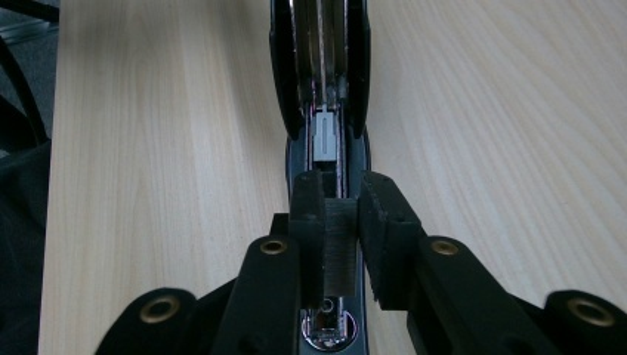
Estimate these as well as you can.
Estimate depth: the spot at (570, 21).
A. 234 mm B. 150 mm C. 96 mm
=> A
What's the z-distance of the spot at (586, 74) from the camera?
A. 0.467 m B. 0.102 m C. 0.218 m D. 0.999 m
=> C
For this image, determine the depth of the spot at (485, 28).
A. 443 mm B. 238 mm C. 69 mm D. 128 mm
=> B
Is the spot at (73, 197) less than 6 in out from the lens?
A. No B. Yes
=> A
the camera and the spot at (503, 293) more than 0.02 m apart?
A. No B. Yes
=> B
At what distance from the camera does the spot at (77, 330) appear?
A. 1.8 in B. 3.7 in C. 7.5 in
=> C
